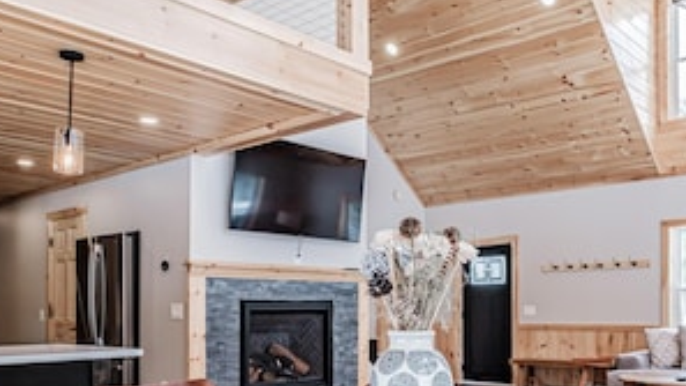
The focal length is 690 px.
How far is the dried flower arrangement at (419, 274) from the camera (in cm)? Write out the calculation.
Edge pixels: (415, 217), (415, 331)
Actual size ~ 26.7 cm
Size in pixels = 331 - 217 = 114 px
Distance = focal length * actual size / size in pixels = 690 * 26.7 / 114 = 161.6 cm
